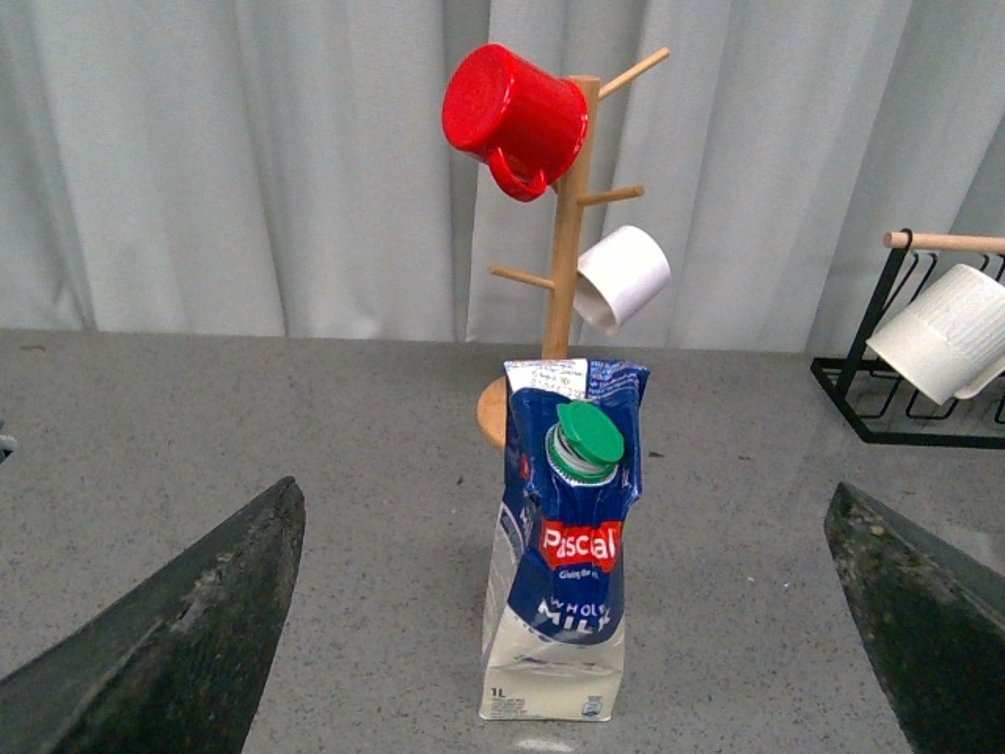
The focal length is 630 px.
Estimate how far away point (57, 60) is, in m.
0.53
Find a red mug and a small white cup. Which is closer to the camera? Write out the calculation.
Red mug: pixel (514, 117), depth ≈ 37.7 cm
Small white cup: pixel (622, 270), depth ≈ 50.4 cm
Depths: 37.7 < 50.4
Answer: red mug
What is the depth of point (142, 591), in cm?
7.1
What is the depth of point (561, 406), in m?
0.26
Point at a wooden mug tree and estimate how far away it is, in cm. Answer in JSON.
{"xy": [573, 184], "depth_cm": 45.6}
